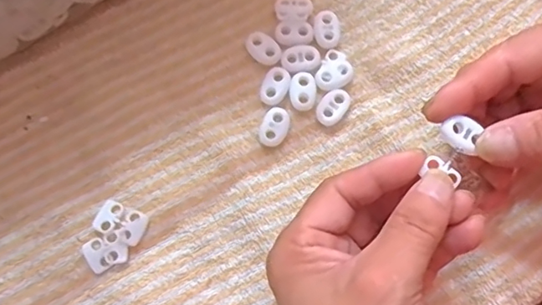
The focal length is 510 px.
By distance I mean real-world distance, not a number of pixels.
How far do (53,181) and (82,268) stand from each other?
0.051 meters

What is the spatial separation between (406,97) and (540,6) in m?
0.099

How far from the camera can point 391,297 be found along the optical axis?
194 mm

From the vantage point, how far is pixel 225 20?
303 millimetres

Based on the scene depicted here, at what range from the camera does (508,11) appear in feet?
0.993

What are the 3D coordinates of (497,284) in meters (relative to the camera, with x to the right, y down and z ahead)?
(0.118, 0.069, 0.265)

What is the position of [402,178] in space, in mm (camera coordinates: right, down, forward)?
(60, 12, 233)

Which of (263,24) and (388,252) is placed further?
(263,24)

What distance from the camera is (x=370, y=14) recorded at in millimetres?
303

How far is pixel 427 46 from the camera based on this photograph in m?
0.299

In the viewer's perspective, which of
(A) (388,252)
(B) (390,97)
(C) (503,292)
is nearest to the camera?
(A) (388,252)

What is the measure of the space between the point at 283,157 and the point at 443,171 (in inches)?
3.59

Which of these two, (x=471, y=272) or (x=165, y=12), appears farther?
(x=165, y=12)

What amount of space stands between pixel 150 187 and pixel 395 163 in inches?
5.31

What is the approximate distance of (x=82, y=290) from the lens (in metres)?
0.274

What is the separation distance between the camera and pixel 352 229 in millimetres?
249

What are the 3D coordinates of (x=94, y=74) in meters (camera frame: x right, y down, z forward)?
(-0.103, -0.046, 0.297)

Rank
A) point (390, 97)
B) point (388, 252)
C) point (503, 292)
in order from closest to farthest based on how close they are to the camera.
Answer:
point (388, 252), point (503, 292), point (390, 97)

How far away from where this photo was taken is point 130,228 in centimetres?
27.7

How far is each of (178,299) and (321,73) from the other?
14.7 cm

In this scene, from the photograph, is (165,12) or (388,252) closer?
(388,252)

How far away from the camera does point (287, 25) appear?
0.295 meters

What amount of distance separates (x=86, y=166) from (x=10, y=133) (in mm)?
48
